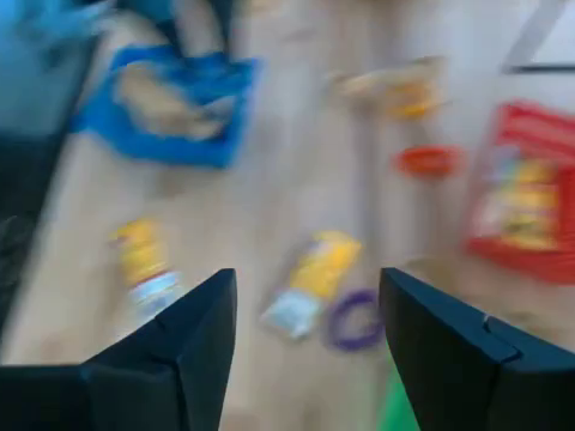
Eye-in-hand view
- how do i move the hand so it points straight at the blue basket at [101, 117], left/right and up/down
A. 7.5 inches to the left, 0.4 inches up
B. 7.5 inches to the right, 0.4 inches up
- A. 7.5 inches to the left, 0.4 inches up
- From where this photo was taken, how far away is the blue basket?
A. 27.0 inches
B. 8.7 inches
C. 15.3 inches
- C. 15.3 inches
